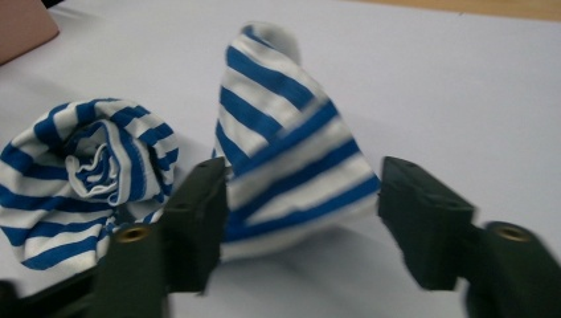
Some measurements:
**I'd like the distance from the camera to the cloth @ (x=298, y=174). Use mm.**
118

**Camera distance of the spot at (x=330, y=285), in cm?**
13.7

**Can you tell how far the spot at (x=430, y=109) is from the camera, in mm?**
203

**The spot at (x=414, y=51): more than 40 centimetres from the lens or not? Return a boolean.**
False

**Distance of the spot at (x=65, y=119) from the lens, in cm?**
15.8

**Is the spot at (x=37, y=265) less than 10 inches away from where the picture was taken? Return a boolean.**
True

